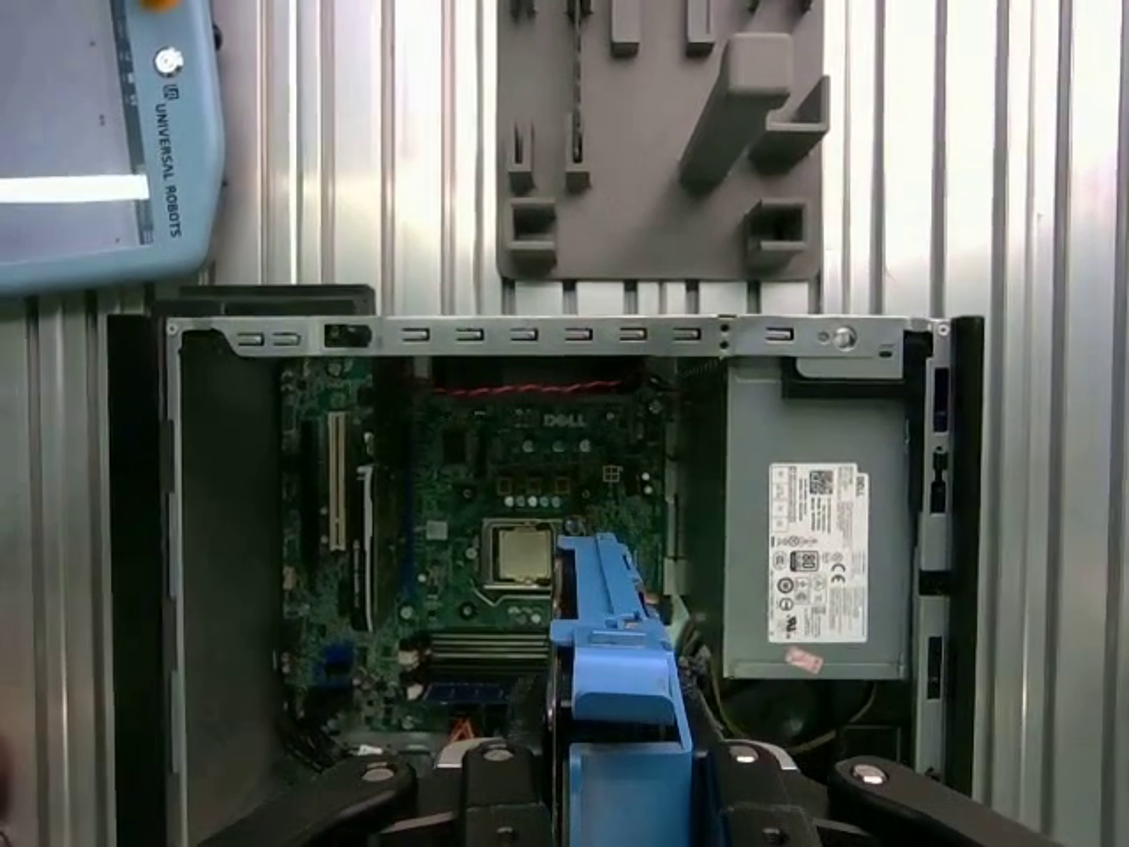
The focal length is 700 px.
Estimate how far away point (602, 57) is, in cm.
43.7
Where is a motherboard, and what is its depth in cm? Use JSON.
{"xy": [503, 532], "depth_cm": 43.7}
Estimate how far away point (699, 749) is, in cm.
12.4
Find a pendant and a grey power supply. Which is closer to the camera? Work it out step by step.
Pendant: pixel (89, 142), depth ≈ 42.3 cm
Grey power supply: pixel (821, 532), depth ≈ 29.8 cm
Depths: 29.8 < 42.3
Closer to the camera: grey power supply
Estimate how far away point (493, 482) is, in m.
0.441
